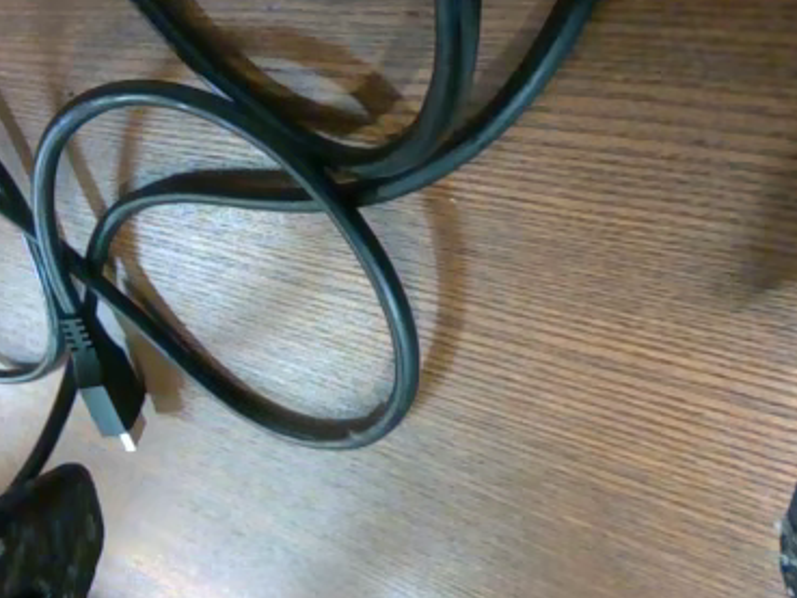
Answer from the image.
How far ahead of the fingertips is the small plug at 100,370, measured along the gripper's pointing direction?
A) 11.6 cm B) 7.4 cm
A)
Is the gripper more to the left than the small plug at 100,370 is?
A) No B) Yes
A)
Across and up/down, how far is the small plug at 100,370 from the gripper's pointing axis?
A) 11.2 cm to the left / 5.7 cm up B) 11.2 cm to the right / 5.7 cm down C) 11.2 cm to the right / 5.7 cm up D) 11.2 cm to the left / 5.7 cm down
D)
